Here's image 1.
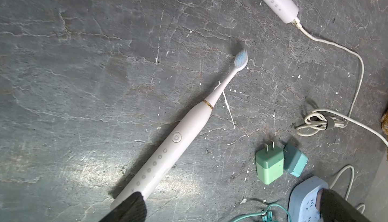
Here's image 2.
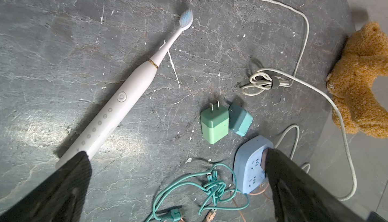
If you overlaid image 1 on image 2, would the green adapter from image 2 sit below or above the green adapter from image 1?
above
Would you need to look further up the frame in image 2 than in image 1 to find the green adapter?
yes
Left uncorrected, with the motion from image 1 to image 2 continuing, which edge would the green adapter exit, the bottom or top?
top
